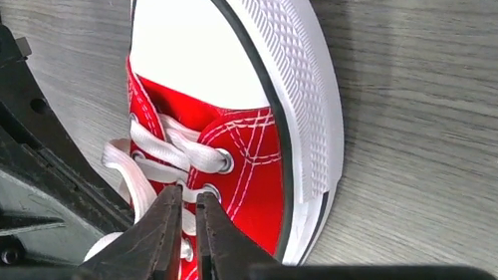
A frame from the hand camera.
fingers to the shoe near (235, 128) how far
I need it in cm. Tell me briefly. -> Looks like 3.0 cm.
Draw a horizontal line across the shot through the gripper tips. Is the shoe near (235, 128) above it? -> Yes.
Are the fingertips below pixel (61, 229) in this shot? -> No.
